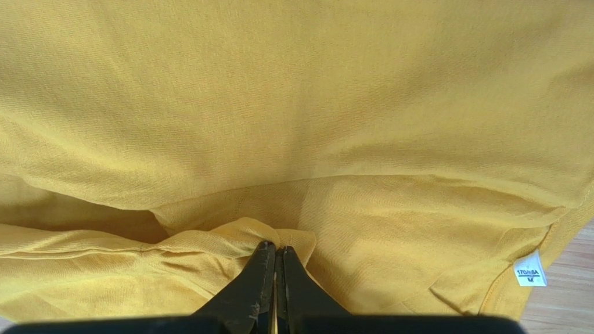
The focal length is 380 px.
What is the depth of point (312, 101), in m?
0.15
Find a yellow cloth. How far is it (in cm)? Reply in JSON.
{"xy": [260, 231], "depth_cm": 17.0}
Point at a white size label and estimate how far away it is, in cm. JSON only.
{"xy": [529, 272], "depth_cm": 20.4}
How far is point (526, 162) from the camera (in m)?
0.17
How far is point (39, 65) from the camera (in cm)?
13.3
